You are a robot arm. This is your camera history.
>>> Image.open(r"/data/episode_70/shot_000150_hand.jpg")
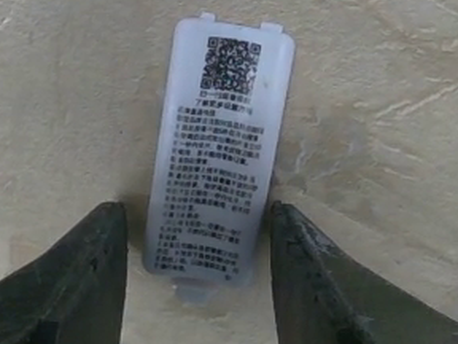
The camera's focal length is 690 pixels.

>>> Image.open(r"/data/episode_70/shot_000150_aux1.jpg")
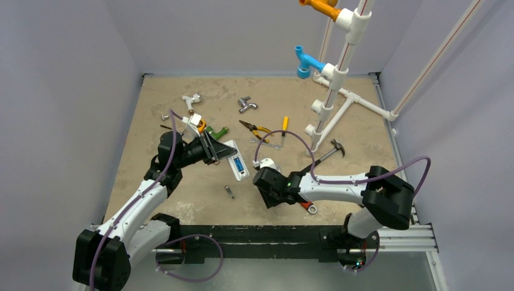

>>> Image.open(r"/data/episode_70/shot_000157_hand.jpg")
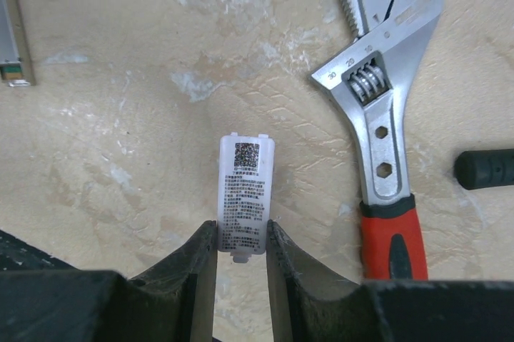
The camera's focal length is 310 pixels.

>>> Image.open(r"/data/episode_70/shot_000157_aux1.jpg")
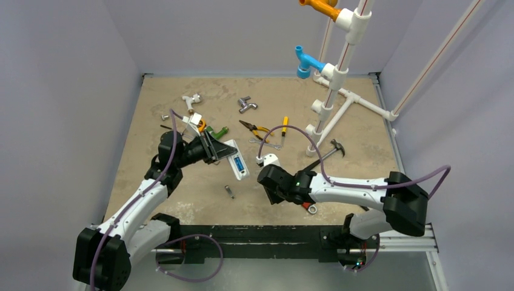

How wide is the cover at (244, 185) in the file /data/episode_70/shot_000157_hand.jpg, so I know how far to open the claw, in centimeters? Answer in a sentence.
In reality, the cover at (244, 185) in the file /data/episode_70/shot_000157_hand.jpg is 2.4 centimetres wide.

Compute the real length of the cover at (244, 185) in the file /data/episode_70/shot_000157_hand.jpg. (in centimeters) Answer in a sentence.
The true length of the cover at (244, 185) in the file /data/episode_70/shot_000157_hand.jpg, not its pixel size, is 6.1 centimetres.

